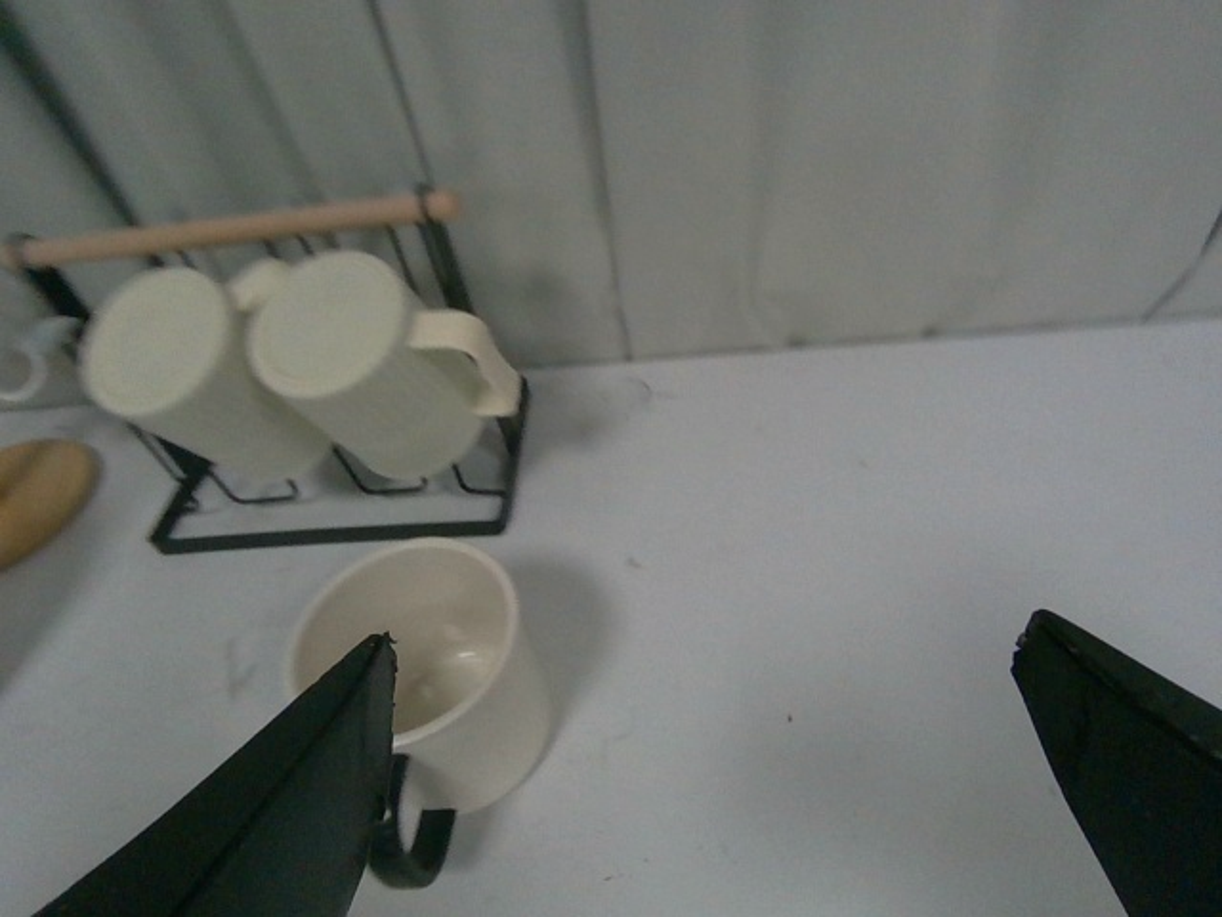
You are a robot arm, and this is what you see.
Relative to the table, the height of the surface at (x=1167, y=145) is 13.5 centimetres.
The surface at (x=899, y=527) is 0.0 centimetres above the table.
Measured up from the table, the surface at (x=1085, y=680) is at 24.9 centimetres.
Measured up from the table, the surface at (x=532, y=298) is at 7.1 centimetres.
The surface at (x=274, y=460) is 8.0 centimetres above the table.
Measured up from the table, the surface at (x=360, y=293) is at 16.6 centimetres.
